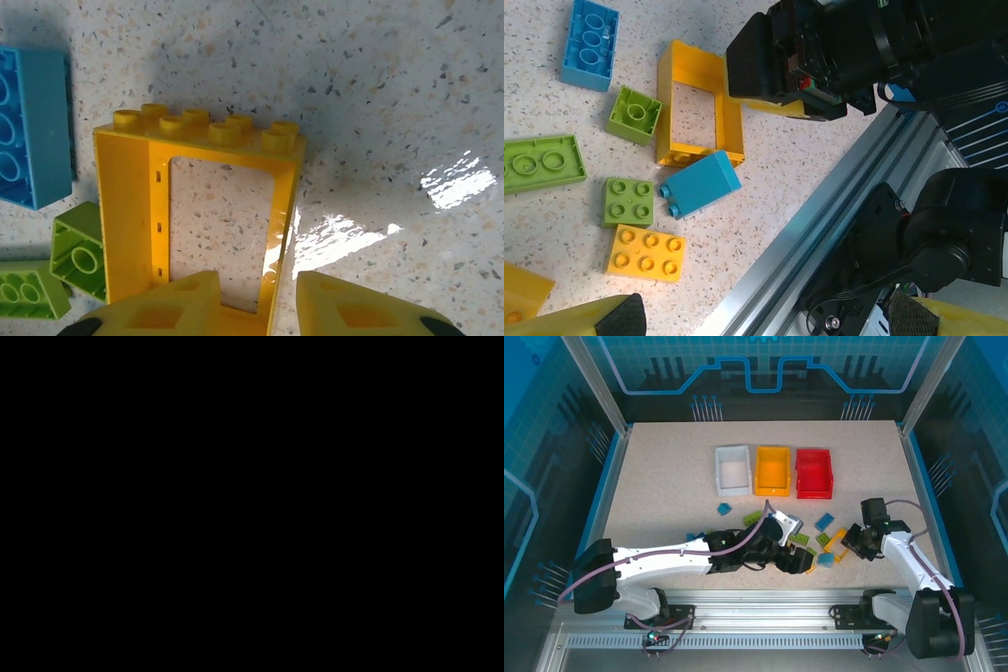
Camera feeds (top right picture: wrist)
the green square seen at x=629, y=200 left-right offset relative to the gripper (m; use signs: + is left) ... +0.096
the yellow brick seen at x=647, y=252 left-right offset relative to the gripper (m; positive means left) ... +0.082
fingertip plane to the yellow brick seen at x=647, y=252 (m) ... 0.114
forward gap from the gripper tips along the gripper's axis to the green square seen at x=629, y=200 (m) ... 0.132
